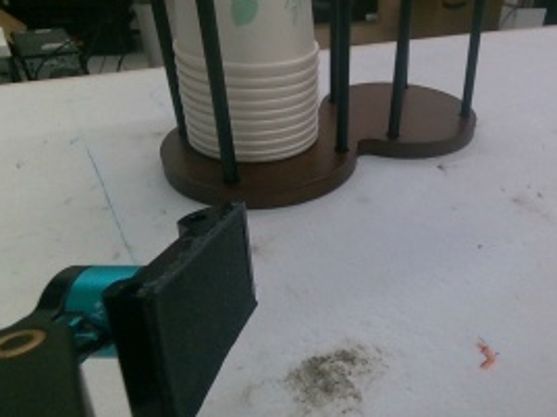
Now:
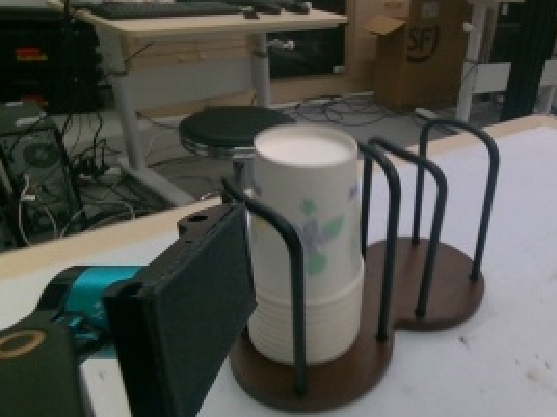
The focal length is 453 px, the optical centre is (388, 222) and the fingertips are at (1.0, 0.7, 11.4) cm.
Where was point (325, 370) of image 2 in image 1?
[262, 167]
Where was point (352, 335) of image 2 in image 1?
[303, 141]
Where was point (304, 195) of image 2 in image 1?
out of view
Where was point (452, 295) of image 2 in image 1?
[434, 124]
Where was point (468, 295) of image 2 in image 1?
[454, 128]
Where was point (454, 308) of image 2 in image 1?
[435, 134]
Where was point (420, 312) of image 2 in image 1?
[393, 134]
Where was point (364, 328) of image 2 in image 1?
[321, 141]
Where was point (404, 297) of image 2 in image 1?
[372, 120]
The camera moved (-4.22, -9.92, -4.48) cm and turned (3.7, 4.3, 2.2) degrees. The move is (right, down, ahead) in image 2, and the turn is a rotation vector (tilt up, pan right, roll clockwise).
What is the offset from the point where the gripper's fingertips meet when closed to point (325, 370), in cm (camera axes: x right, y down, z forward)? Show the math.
In image 1: (262, 167)
Lens distortion: small
Corrected for the turn = (262, 167) rotated by (-3.7, -4.3, -2.2) degrees = (224, 201)
Disparity in y = 201 - 370 = -169 px
Pixels from centre = 201 - 222 = -21 px
Depth = (focal length · move down - pixels from centre · move ahead) / disparity = (453 · (-9.92) - (-21) · (-4.48)) / (-169) = (-4493.76 - 94.08) / (-169) = -4587.84 / (-169) = 27.1 cm
Right of the camera = (x - centre x) · depth / focal length = (325 - 388) · 27.1 / 453 = -3.8 cm
Down from the camera = (y - centre y) · depth / focal length = (370 - 222) · 27.1 / 453 = 8.9 cm
From the fingertips = (right, down, depth) - fingertips = (-3.8, 8.9, 27.1) - (1.0, 0.7, 11.4) = (-4.8, 8.2, 15.7) cm
Between the fingers? no
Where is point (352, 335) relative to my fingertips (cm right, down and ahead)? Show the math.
In image 1: (303, 141)
Lens distortion: small
Corrected for the turn = (303, 141) rotated by (-3.7, -4.3, -2.2) degrees = (266, 174)
Disparity in y = 174 - 335 = -161 px
Pixels from centre = 174 - 222 = -48 px
Depth = (focal length · move down - pixels from centre · move ahead) / disparity = (453 · (-9.92) - (-48) · (-4.48)) / (-161) = (-4493.76 - 215.04) / (-161) = -4708.8 / (-161) = 29.2 cm
Right of the camera = (x - centre x) · depth / focal length = (352 - 388) · 29.2 / 453 = -2.3 cm
Down from the camera = (y - centre y) · depth / focal length = (335 - 222) · 29.2 / 453 = 7.3 cm
From the fingertips = (right, down, depth) - fingertips = (-2.3, 7.3, 29.2) - (1.0, 0.7, 11.4) = (-3.3, 6.6, 17.8) cm
Between the fingers? no
